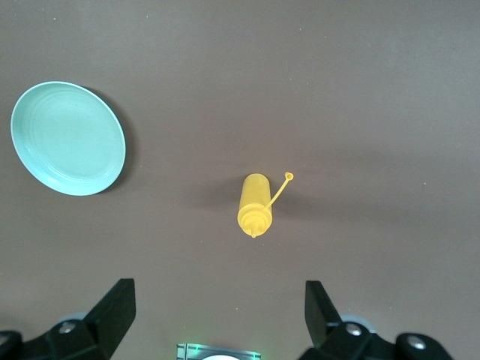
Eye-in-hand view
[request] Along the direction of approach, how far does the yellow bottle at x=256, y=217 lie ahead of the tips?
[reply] Around 19.1 cm
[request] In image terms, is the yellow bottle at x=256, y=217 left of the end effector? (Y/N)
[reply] N
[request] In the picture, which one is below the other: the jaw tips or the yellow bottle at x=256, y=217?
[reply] The jaw tips
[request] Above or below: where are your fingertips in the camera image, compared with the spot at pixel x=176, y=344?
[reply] Above
